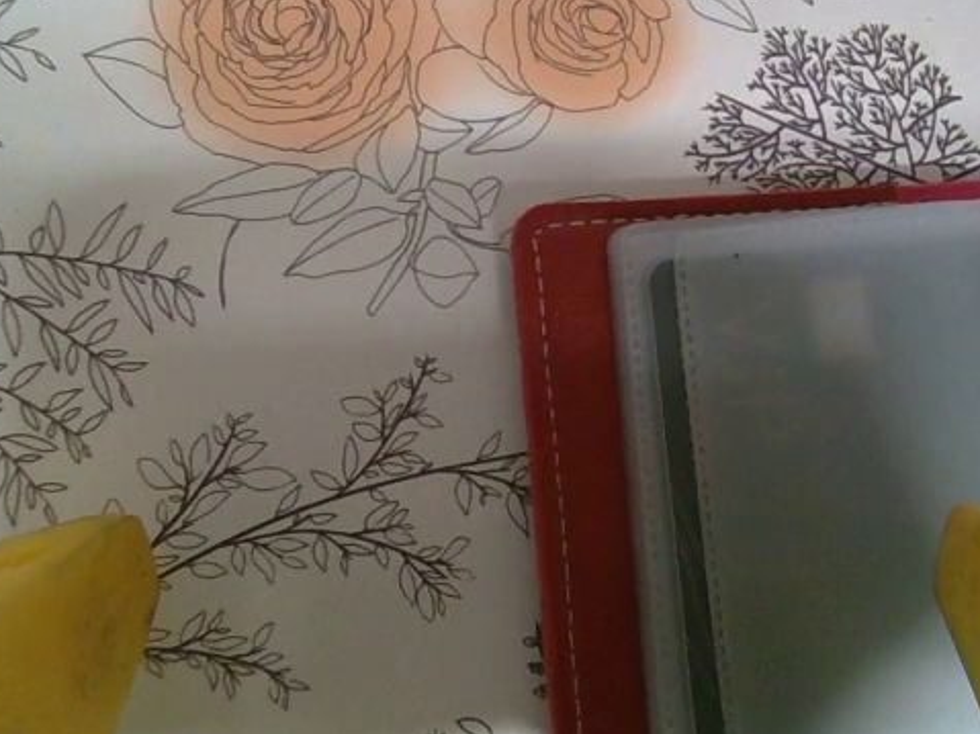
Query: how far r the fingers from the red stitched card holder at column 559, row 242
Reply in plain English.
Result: The straight-line distance between the gripper tips and the red stitched card holder at column 559, row 242 is 0.040 metres.
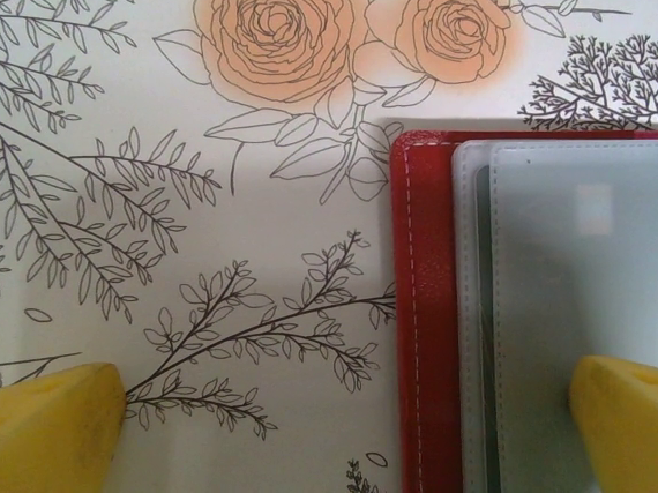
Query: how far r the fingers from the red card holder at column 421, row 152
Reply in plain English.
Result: The straight-line distance between the gripper tips and the red card holder at column 421, row 152 is 0.052 metres.
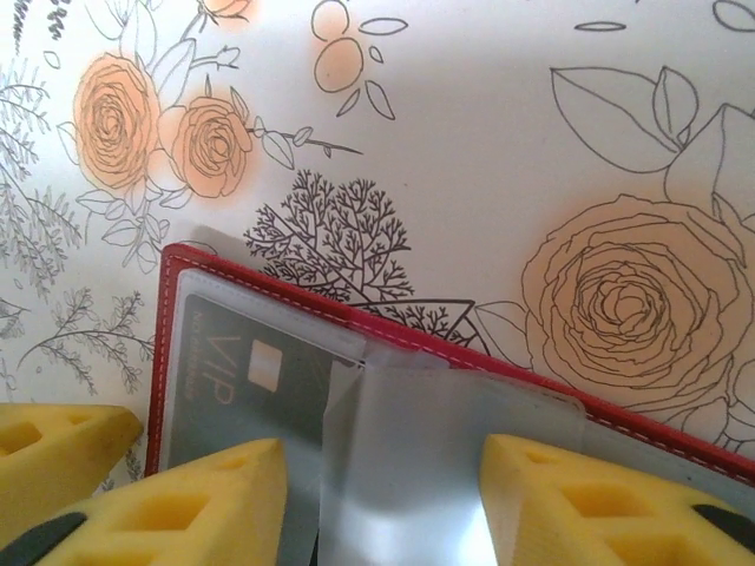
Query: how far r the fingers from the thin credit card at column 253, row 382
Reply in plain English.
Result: The straight-line distance between the gripper tips and the thin credit card at column 253, row 382 is 0.039 metres.
